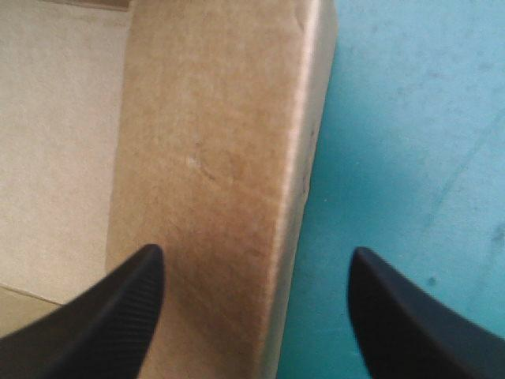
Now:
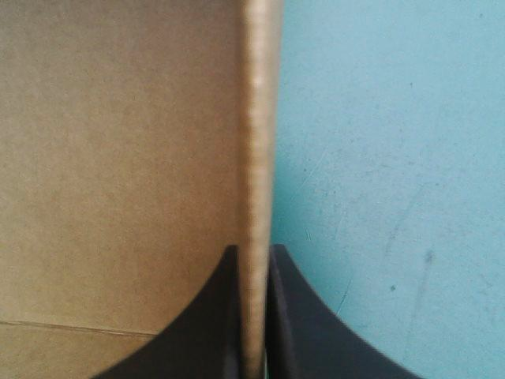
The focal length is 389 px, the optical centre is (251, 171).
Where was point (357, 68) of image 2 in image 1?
out of view
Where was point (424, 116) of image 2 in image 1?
out of view
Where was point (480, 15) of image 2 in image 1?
out of view
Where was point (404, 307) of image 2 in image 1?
hidden
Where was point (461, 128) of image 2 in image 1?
out of view
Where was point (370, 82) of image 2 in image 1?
out of view
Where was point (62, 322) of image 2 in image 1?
out of view
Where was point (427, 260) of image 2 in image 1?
[496, 240]
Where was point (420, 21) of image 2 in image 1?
out of view
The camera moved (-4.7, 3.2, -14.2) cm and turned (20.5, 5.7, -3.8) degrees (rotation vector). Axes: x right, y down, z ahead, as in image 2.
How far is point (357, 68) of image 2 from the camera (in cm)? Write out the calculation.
Match in image 1: out of view, so can't triangulate
Estimated depth ≈ 35.1 cm
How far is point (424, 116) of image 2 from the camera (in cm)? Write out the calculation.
Match in image 1: out of view, so can't triangulate
Estimated depth ≈ 33.4 cm
